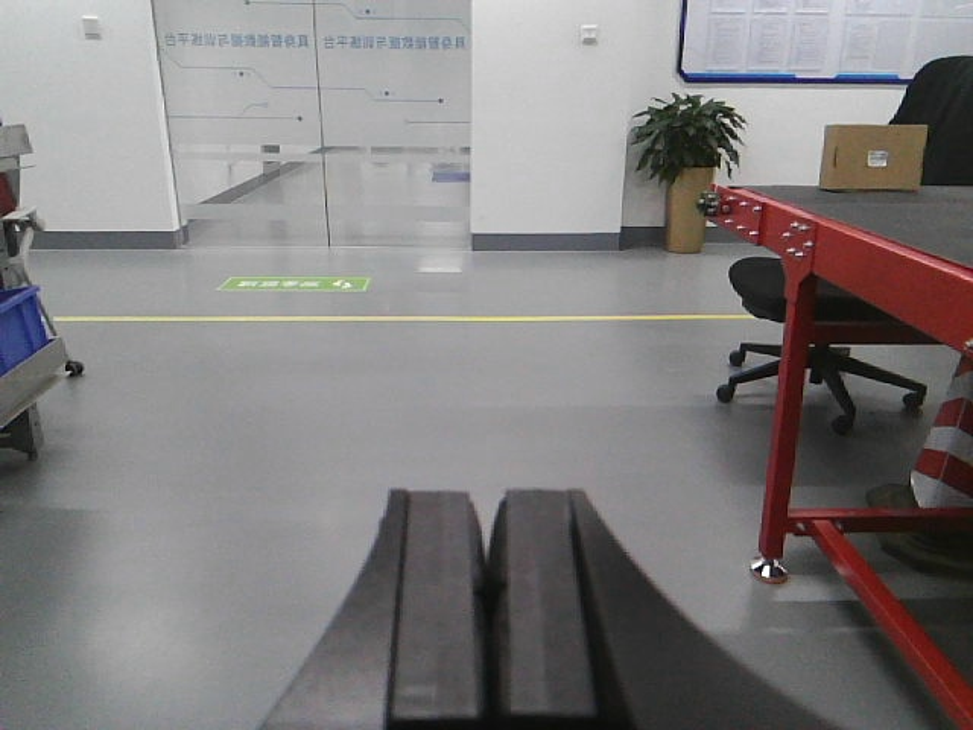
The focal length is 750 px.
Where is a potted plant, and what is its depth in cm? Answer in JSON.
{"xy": [687, 133], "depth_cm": 433.6}
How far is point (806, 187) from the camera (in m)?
1.96
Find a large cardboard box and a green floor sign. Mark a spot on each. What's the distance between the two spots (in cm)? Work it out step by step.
Large cardboard box: at (867, 155), depth ≈ 175.7 cm
Green floor sign: at (237, 282), depth ≈ 388.3 cm
Difference across the image ≈ 216.1 cm
Depth difference = 388.3 - 175.7 = 212.6 cm
Straight-line distance = √(difference across the image² + depth difference²) = √(216.1² + 212.6²) = 303.1 cm
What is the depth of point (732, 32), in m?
4.59
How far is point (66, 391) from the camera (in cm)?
253.2
